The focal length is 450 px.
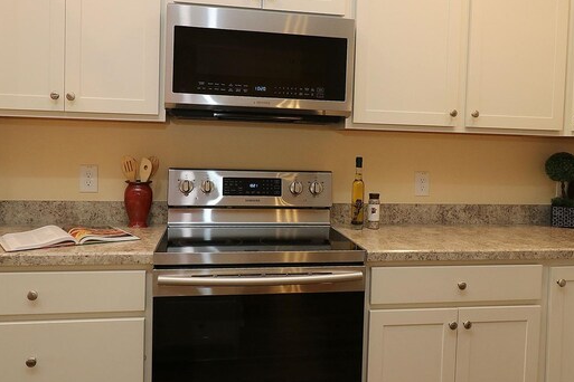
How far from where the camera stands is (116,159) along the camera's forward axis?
2.11 metres

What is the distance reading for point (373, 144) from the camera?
2.29 m

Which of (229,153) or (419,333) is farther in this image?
(229,153)

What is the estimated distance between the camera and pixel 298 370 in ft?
5.40

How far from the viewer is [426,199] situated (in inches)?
92.4

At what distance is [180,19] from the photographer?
175 cm

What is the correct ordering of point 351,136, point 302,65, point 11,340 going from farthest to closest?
point 351,136 > point 302,65 > point 11,340

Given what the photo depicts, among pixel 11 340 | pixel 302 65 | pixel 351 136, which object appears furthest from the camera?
pixel 351 136

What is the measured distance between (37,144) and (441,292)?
6.01 ft

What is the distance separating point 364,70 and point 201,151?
2.75ft

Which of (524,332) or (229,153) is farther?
(229,153)

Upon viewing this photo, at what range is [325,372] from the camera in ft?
5.47

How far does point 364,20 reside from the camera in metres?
1.91

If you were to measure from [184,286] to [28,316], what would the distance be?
1.67ft

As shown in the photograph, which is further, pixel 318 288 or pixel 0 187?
pixel 0 187

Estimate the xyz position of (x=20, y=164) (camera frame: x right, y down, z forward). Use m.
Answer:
(-1.19, -0.12, 2.06)

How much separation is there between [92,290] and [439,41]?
5.60 feet

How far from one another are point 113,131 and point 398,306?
1462 millimetres

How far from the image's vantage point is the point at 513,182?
7.91 ft

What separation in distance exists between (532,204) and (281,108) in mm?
1507

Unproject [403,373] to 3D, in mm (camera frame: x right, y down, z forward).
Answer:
(438, 686, 1718)

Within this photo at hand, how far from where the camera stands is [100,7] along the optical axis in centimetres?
177

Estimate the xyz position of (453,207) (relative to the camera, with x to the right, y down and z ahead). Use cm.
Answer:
(87, 8, 235)
